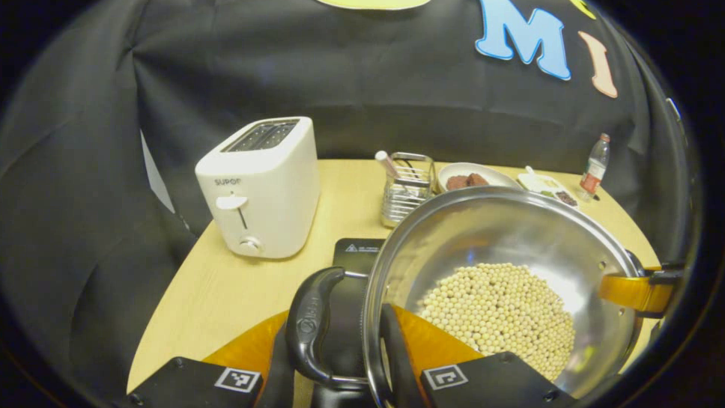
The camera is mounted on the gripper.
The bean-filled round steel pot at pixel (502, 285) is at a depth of 22 cm.
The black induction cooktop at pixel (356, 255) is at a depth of 31 cm.
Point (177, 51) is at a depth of 36 cm.
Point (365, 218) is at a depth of 46 cm.
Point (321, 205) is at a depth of 49 cm.
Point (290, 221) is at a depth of 33 cm.
